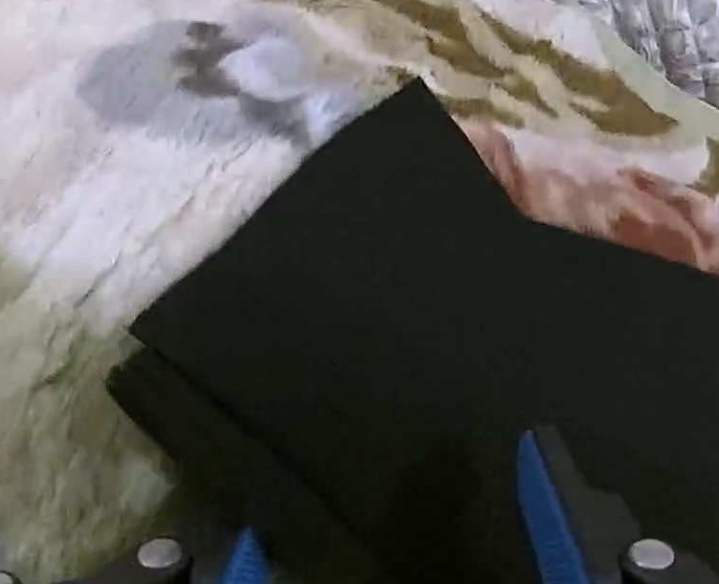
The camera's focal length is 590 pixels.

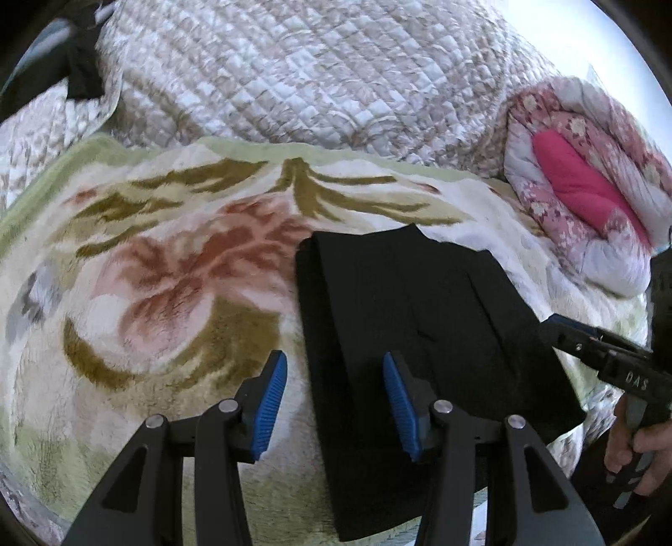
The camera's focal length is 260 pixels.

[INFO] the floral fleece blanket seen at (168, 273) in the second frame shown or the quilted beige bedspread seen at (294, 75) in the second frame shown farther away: the quilted beige bedspread
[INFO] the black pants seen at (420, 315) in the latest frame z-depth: 15.5 cm
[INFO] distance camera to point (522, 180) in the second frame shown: 44.0 cm
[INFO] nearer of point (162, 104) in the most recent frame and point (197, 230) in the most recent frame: point (197, 230) in the most recent frame
